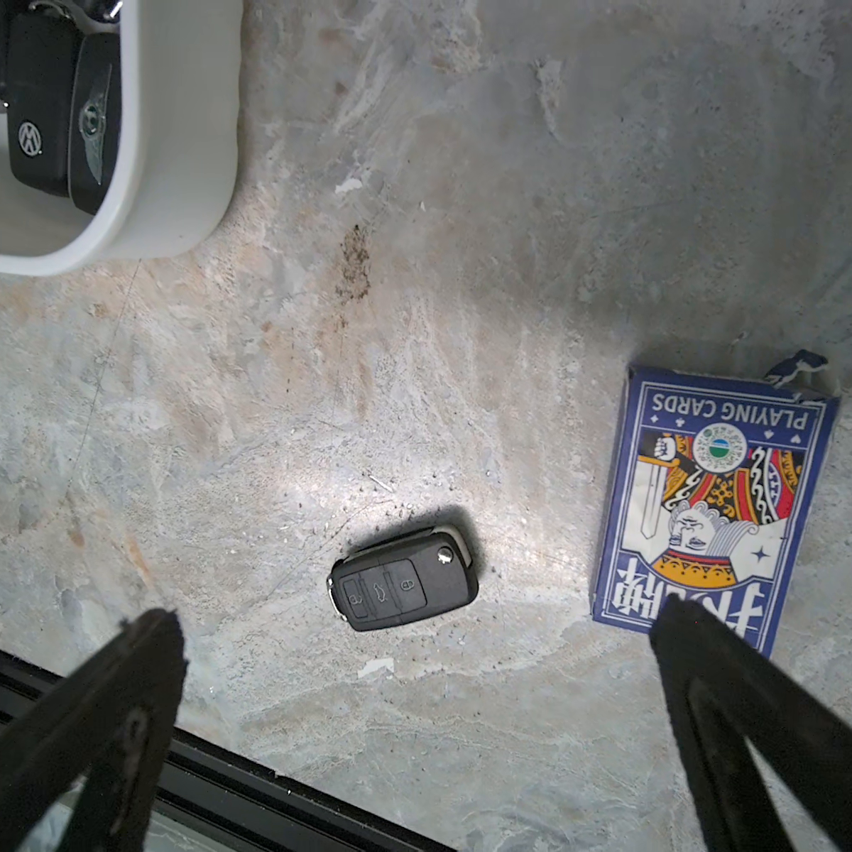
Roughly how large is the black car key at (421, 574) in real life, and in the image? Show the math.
Physical span ≈ 6.2 cm
Opposite edges: (334, 602), (470, 559)
Span in pixels = √((470 - 334)² + (602 - 559)²) = 143 px
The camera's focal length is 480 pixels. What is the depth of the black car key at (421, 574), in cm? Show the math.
Distance from the camera = focal length × physical span / span in pixels = 480 × 6.2 / 143 = 20.8 cm
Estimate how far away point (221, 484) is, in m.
0.230
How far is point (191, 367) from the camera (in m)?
0.225
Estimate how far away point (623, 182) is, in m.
0.172
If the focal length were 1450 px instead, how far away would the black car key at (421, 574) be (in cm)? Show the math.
Distance from the camera = focal length × physical span / span in pixels = 1450 × 6.2 / 143 = 62.9 cm
